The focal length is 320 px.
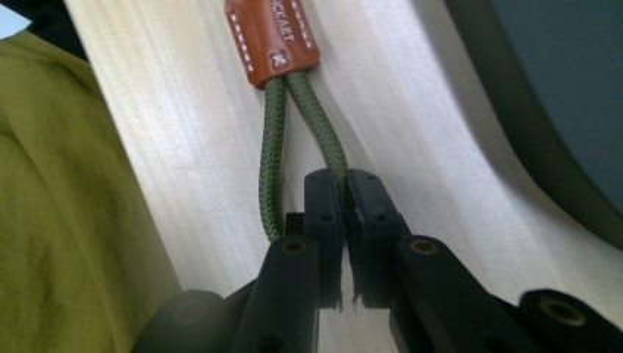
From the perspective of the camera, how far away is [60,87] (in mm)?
190

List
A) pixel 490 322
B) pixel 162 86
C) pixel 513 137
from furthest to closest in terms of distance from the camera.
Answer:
pixel 162 86
pixel 513 137
pixel 490 322

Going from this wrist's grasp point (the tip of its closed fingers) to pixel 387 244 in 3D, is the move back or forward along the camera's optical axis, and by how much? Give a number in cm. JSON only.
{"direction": "back", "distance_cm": 3.8}

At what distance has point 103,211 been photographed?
17.3 centimetres

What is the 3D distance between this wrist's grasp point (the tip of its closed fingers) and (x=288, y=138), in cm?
2.7

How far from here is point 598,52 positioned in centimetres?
9.0

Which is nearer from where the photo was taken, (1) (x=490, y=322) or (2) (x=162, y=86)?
(1) (x=490, y=322)

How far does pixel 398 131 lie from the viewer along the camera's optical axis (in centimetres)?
10.7

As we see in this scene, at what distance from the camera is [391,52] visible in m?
0.11

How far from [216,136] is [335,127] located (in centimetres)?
4.5

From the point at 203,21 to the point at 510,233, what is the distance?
131mm

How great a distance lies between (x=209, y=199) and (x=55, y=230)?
0.11 metres

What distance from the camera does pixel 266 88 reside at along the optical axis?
0.11m

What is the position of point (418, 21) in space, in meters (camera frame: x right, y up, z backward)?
(0.035, 0.050, -0.103)

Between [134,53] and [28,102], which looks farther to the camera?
[28,102]

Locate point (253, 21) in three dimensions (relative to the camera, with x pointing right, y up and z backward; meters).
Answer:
(-0.019, 0.052, -0.108)

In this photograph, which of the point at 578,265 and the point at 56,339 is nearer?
the point at 578,265

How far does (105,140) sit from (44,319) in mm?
102

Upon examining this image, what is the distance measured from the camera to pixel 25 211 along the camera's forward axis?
0.561 ft

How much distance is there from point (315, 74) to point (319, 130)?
0.02 m

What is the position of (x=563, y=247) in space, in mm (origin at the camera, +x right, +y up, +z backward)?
(78, -22, -98)

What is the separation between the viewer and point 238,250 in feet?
0.40

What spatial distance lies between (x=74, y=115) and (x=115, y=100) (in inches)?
3.18

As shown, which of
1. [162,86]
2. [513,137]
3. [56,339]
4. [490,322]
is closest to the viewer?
[490,322]

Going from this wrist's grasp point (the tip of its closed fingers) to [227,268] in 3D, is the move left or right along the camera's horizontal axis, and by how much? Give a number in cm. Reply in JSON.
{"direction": "left", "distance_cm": 4.1}

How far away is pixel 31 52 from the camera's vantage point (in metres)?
0.21

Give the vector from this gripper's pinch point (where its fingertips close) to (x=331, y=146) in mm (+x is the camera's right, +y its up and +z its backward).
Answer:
(-3, 15, 18)
